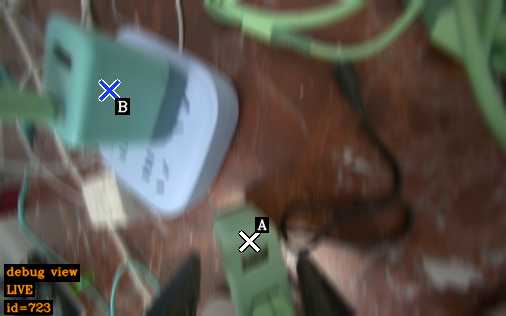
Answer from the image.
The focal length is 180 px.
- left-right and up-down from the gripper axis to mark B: left by 4.9 cm, up by 7.9 cm
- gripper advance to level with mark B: 0.8 cm
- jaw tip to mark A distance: 2.2 cm
